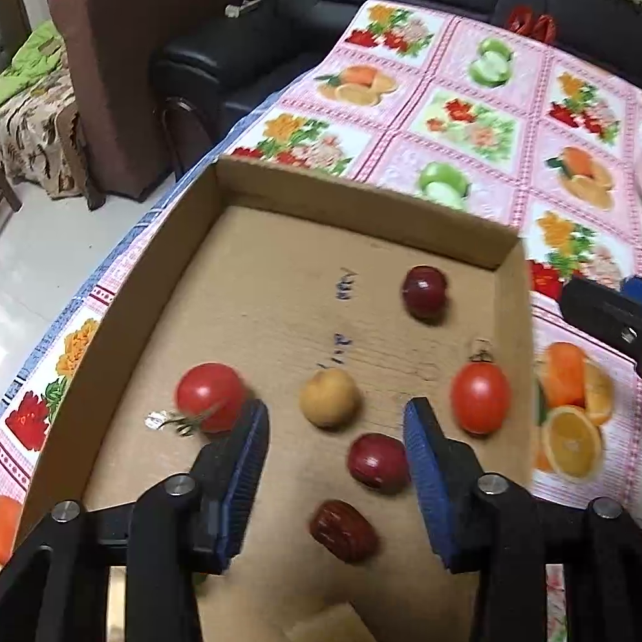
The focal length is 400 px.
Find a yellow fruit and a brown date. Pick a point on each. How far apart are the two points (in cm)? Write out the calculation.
Yellow fruit: pixel (330, 396), depth: about 17.4 cm
Brown date: pixel (342, 530), depth: about 14.6 cm
Difference across the image: about 5.2 cm
Depth difference = 17.4 - 14.6 = 2.8 cm
Distance = sqrt(difference across the image^2 + depth difference^2) = sqrt(5.2^2 + 2.8^2) = 5.9 cm
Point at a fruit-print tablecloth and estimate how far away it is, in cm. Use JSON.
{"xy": [485, 76], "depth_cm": 36.8}
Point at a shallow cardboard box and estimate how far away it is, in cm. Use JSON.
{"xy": [252, 186], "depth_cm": 24.7}
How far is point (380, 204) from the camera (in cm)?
23.5
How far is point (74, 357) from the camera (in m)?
0.20
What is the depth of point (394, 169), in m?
0.30
